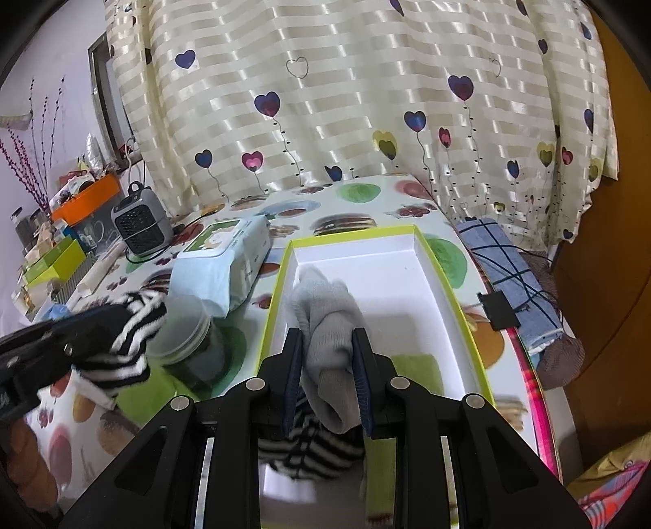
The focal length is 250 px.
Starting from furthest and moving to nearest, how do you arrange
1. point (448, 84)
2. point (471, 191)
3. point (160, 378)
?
1. point (471, 191)
2. point (448, 84)
3. point (160, 378)

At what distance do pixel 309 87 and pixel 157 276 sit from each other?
47.1cm

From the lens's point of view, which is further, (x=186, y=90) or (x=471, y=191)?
(x=471, y=191)

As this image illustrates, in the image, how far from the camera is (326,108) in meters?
0.45

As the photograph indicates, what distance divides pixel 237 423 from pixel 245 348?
0.17 m

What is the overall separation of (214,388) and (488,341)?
24.4 cm

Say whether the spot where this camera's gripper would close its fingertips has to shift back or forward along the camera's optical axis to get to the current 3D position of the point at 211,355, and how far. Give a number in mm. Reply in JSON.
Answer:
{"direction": "forward", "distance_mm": 55}

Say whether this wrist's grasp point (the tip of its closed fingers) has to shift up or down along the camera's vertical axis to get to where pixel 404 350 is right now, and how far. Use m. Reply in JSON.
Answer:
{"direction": "down", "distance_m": 0.026}

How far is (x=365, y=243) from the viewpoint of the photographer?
29.0 centimetres

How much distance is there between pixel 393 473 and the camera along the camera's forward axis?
0.09 m

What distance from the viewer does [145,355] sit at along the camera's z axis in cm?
9.0

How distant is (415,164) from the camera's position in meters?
0.49

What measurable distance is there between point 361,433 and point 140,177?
2.797 ft

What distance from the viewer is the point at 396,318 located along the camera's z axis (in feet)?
0.72

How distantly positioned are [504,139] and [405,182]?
316 millimetres

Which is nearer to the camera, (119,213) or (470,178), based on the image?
(119,213)

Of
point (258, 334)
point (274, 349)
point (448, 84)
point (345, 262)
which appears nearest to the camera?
point (274, 349)

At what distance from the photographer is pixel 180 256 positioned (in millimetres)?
245

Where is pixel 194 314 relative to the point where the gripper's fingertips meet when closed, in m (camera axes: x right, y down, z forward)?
(-0.106, -0.003, 0.053)

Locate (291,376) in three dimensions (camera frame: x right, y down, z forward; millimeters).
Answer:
(-12, 38, 86)

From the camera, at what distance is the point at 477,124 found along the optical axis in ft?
1.43

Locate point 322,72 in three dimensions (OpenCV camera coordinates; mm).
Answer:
(-4, -416, 397)

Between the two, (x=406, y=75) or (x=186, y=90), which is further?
(x=186, y=90)

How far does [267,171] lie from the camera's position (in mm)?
552

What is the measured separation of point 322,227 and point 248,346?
0.22m

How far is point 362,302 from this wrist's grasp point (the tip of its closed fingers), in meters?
0.12

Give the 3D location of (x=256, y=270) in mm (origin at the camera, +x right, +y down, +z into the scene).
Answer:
(-82, -3, 299)
